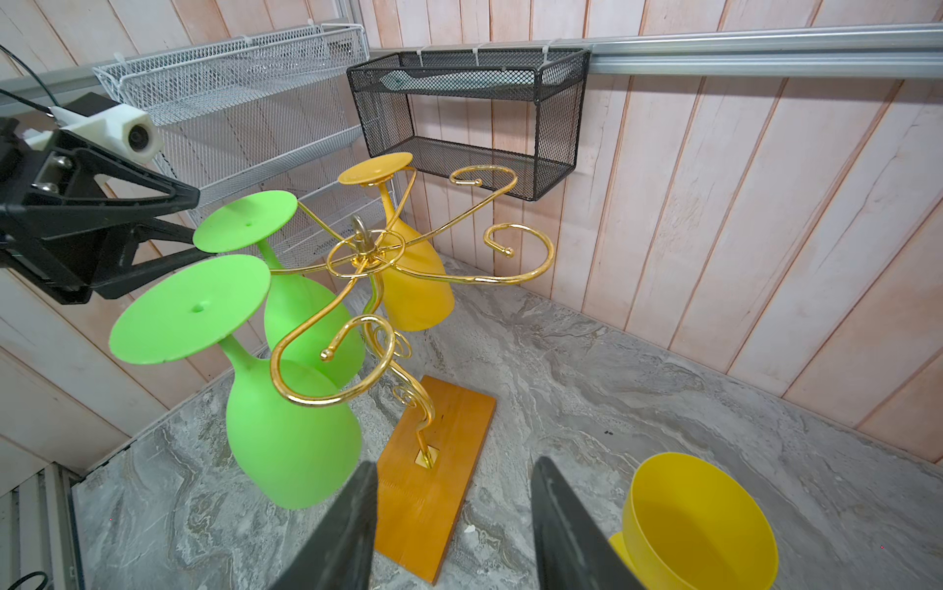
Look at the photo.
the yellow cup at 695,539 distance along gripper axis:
9.6 cm
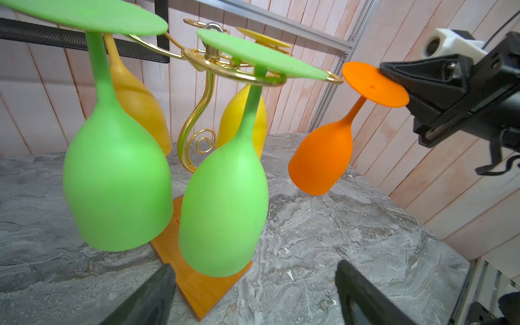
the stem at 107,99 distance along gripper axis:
6.7 cm
